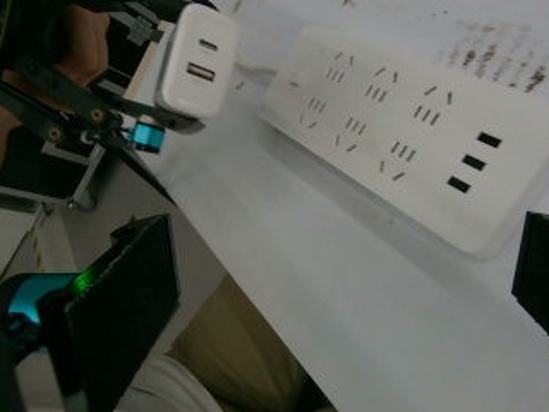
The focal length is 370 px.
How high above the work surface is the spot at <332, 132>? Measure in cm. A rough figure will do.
Approximately 3 cm.
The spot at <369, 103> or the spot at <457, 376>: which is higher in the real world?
The spot at <369, 103>.
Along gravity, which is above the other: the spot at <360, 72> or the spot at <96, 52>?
The spot at <96, 52>.
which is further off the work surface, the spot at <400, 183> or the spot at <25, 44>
The spot at <25, 44>.
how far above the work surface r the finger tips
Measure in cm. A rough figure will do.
Approximately 14 cm.
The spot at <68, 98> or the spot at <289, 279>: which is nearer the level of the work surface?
The spot at <289, 279>.
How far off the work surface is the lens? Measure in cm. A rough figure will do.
Approximately 23 cm.
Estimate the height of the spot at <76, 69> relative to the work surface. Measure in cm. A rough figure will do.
Approximately 16 cm.
